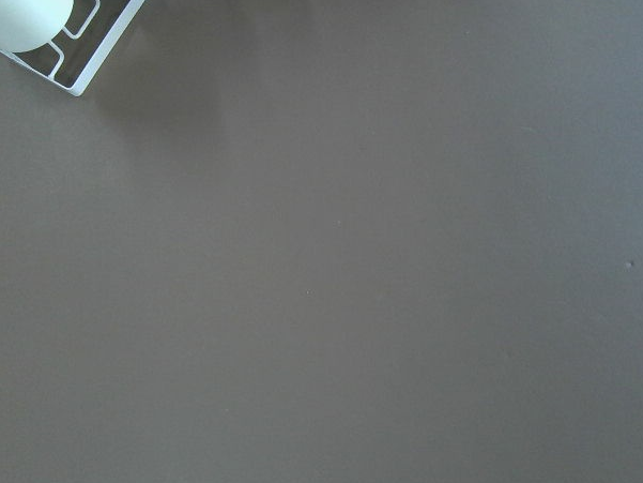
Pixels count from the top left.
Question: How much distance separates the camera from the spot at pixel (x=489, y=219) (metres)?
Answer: It's about 0.408 metres away.

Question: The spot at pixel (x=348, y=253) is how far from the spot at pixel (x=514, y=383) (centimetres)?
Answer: Estimated: 16.5 centimetres.

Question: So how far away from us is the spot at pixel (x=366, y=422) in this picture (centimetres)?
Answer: Roughly 38.9 centimetres.

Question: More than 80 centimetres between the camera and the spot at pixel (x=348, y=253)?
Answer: Nope

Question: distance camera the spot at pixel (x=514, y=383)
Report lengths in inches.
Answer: The camera is 15.2 inches from the spot at pixel (x=514, y=383).

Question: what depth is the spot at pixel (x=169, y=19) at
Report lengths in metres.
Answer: Somewhere near 0.458 metres.

